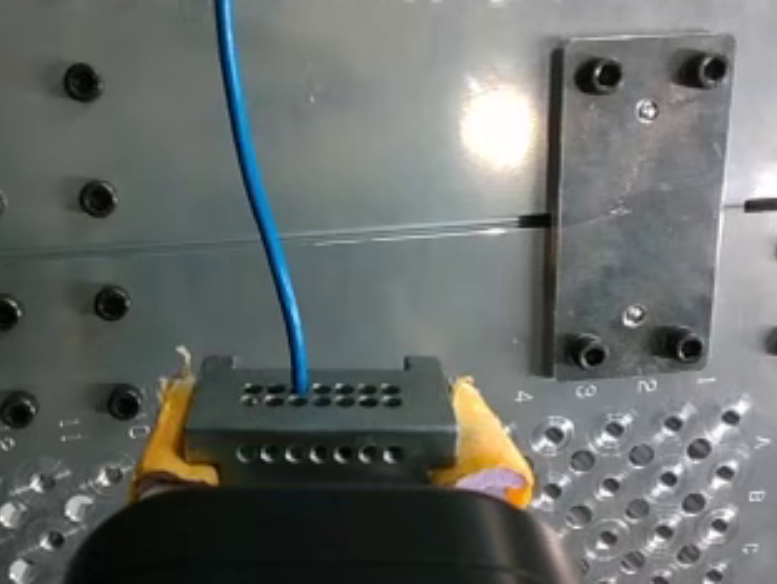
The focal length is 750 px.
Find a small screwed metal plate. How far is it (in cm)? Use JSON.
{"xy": [640, 201], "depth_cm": 22.0}
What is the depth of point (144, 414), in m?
0.23
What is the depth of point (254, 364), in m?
0.23
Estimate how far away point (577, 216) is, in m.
0.22
